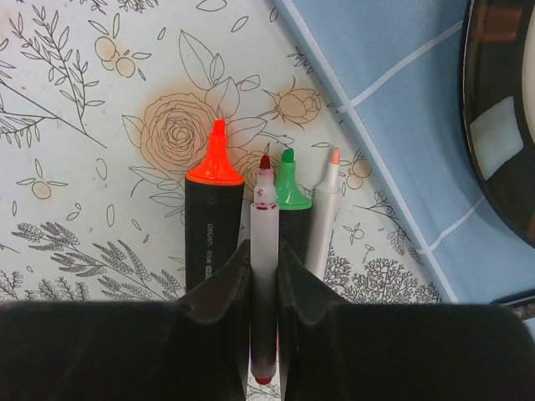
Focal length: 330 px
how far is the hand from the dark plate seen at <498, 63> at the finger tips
12.0 cm

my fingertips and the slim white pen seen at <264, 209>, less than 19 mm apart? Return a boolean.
False

